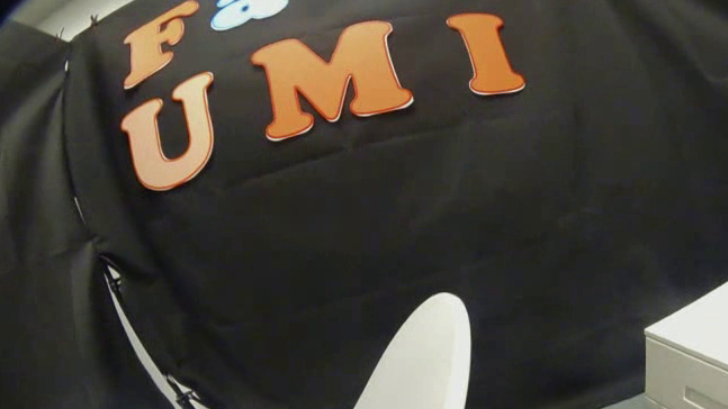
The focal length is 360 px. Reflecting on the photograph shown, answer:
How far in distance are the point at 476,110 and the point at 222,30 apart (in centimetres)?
84.9

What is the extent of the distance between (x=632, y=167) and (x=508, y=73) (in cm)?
50.9

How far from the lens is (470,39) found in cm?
92.0

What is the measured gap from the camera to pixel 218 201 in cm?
97.6

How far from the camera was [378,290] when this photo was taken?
95.0 centimetres

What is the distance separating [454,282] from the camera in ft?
3.064

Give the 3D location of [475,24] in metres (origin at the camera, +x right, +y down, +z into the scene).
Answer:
(0.284, -0.637, 0.919)

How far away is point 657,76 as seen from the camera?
840mm

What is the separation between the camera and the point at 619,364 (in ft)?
2.950

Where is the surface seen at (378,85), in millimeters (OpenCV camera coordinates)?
(24, -369, 933)

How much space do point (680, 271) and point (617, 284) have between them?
303 mm

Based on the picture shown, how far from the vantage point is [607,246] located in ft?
2.952

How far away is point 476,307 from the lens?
0.932 metres

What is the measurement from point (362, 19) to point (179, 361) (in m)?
1.360
